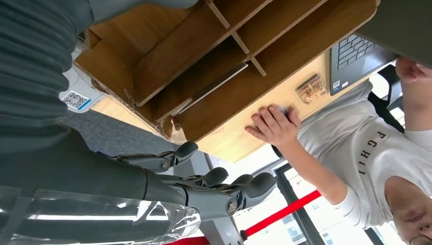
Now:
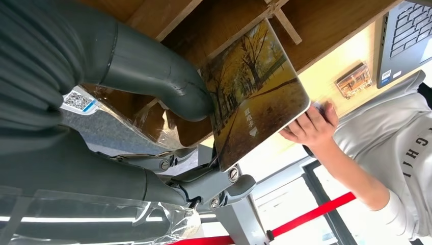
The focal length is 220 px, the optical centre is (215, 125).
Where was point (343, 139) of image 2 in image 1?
[307, 141]
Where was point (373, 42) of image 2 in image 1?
[324, 57]
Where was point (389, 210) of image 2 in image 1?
[346, 203]
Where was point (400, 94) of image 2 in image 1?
[353, 101]
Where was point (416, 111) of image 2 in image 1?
[366, 116]
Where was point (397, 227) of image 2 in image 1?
[353, 218]
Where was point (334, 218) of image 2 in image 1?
[302, 216]
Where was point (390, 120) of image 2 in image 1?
[346, 124]
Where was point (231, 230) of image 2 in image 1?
[206, 232]
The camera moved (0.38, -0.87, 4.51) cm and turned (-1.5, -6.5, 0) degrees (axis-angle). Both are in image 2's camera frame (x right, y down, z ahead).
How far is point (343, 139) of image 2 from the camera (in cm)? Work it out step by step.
In image 1: (307, 141)
Lens distortion: small
Corrected for the turn = (307, 141) rotated by (1.5, 6.5, 0) degrees = (338, 136)
Parallax in x = 338 − 343 = -5 px, too small to triangulate
Estimated depth ≈ 88.1 cm
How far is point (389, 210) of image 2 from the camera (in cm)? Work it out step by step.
In image 1: (346, 203)
Lens distortion: small
Corrected for the turn = (346, 203) rotated by (1.5, 6.5, 0) degrees = (381, 202)
Parallax in x = 381 − 389 = -8 px, too small to triangulate
Estimated depth ≈ 66.2 cm
